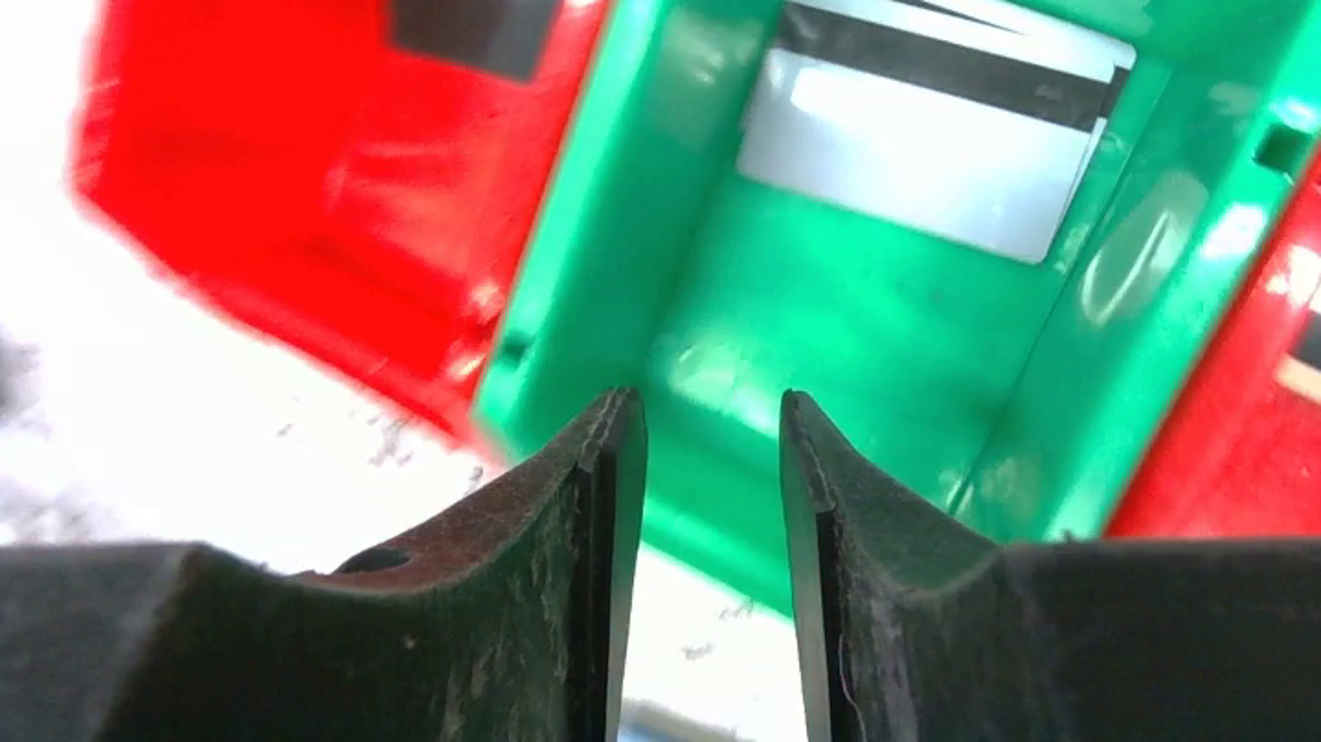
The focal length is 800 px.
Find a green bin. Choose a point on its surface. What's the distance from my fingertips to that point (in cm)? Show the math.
Where the fingertips would meet: pixel (709, 406), depth: about 14.9 cm
Green bin: pixel (713, 292), depth: about 23.4 cm
Forward = object depth - fingertip depth = 23.4 - 14.9 = 8.5 cm
Right of the fingertips: about -0.2 cm
Down from the fingertips: about -2.3 cm
Straight-line distance = sqrt(forward^2 + right^2 + down^2) = sqrt(8.5^2 + (-0.2)^2 + (-2.3)^2) = 8.8 cm
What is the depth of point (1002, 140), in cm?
20.7
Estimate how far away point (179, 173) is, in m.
0.209
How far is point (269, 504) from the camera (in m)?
0.288
